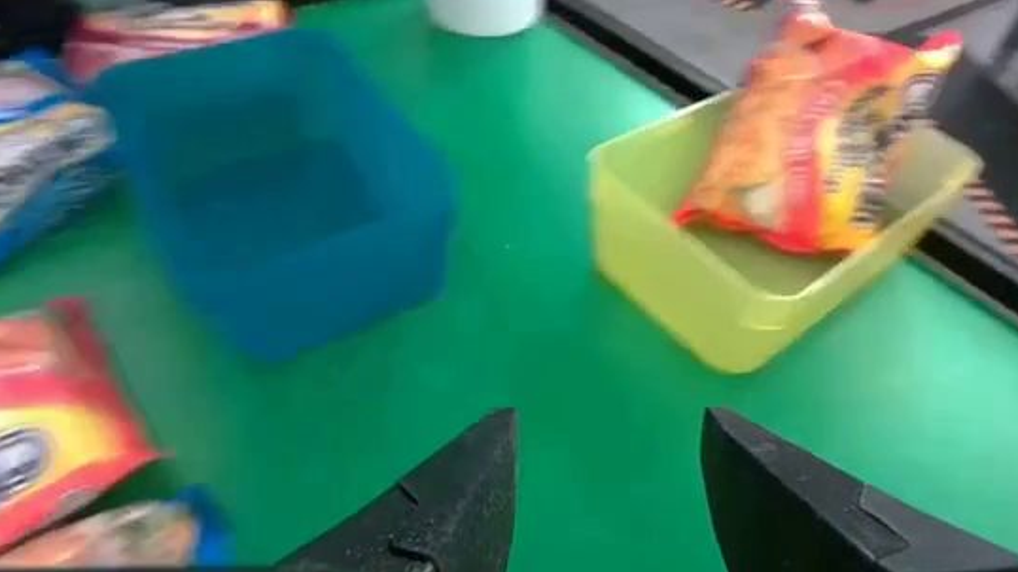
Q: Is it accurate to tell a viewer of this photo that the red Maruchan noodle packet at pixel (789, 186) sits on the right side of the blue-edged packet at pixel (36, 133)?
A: yes
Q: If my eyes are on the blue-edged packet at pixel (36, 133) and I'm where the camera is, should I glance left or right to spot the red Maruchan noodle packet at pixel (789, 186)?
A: right
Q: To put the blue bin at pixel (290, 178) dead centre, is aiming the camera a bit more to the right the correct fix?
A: no
